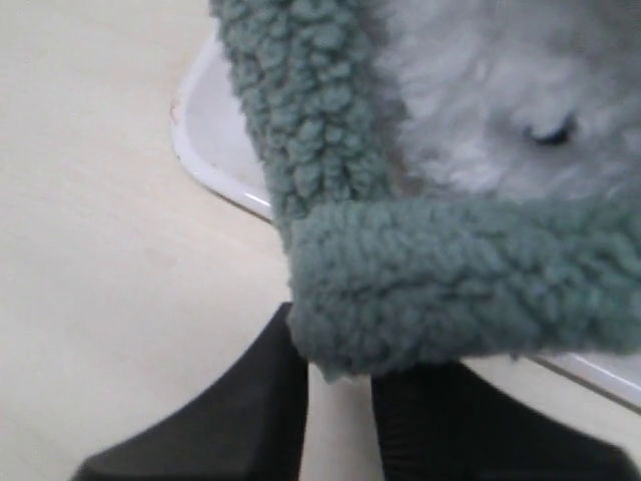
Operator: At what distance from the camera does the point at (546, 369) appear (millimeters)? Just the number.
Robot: 146
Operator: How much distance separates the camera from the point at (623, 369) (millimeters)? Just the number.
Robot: 140
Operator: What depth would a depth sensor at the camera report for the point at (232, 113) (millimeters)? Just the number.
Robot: 193
